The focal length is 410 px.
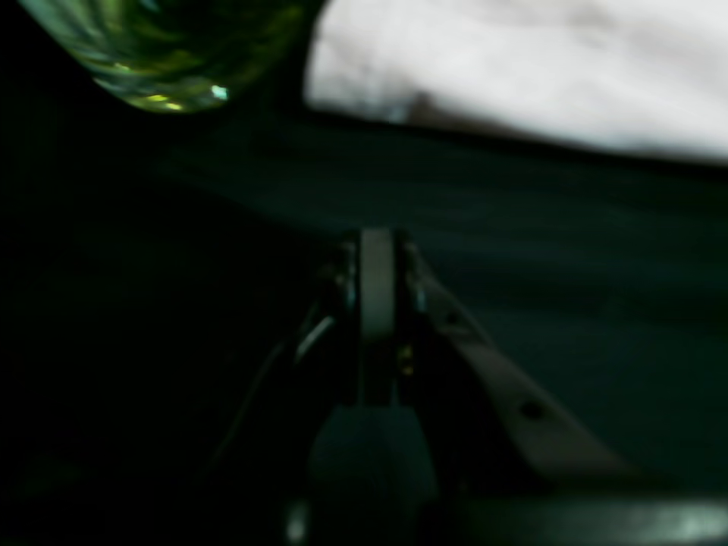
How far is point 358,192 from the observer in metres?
0.154

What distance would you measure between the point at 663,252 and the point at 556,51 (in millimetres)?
77

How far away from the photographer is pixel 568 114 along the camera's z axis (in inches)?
5.32

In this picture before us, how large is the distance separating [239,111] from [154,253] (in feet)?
0.222

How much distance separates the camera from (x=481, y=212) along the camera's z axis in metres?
0.143

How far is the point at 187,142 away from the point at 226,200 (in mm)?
34

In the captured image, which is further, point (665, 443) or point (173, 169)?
point (173, 169)

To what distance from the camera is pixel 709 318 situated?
124 mm

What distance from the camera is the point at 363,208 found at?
0.497ft

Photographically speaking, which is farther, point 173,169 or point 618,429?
point 173,169

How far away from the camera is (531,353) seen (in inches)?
5.09

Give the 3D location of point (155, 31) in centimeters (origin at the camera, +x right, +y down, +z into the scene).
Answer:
(-8.3, -9.6, 16.5)

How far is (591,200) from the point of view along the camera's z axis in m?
0.138

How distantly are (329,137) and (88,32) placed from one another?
0.309 feet

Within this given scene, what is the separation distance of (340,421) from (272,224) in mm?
76

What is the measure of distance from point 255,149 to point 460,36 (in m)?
0.088

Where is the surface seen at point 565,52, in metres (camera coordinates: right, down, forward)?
(0.070, -0.077, 0.142)

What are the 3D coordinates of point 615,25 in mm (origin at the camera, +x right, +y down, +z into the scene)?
(88, -87, 142)

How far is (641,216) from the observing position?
134mm

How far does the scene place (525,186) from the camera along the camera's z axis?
143mm
